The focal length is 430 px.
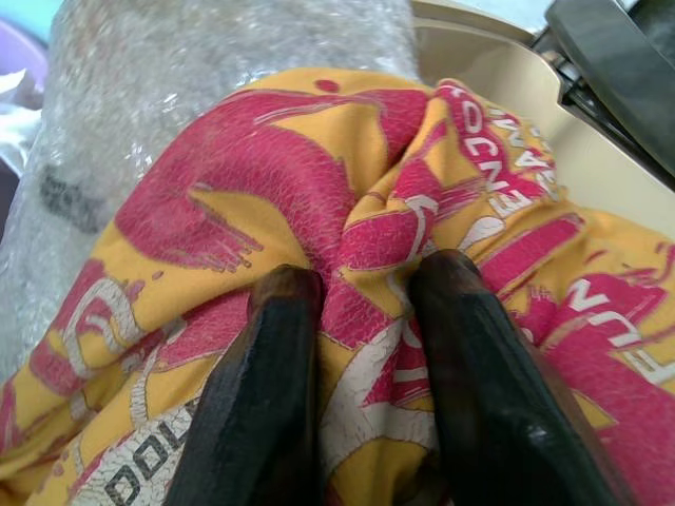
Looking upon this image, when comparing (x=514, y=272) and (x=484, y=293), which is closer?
(x=484, y=293)

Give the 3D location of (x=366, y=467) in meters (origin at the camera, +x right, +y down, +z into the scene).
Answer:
(0.004, 0.035, 0.067)

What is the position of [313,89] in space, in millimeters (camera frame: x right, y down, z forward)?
(-7, -45, 120)

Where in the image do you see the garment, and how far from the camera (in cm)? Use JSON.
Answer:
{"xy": [264, 190], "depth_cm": 10.0}

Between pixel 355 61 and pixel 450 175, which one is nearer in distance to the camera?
pixel 450 175

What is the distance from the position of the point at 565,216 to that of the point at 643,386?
0.047m

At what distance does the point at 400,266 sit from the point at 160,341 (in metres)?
0.062

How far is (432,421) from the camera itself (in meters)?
0.077

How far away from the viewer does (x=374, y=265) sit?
0.260ft

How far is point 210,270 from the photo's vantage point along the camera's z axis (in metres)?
0.100

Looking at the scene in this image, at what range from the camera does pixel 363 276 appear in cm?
7.8

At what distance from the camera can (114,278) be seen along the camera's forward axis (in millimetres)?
110

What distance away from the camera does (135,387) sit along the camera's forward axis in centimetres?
9.8

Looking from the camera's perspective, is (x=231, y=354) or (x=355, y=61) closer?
(x=231, y=354)

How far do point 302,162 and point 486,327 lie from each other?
2.11 inches

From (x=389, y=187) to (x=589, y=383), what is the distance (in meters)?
0.057

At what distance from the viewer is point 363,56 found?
16.4 cm

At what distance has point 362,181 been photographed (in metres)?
0.097
